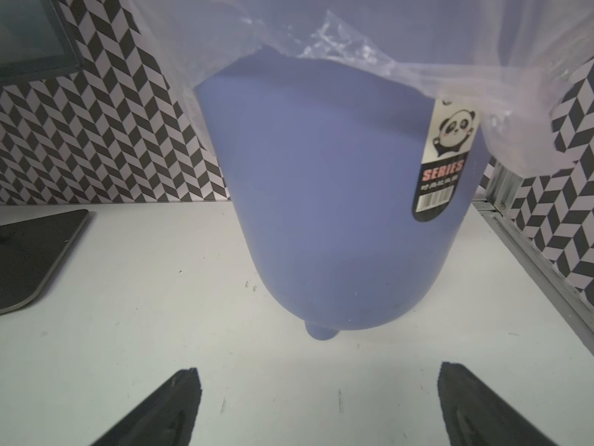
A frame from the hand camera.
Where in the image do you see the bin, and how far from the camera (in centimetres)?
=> column 331, row 212, 12.0 cm
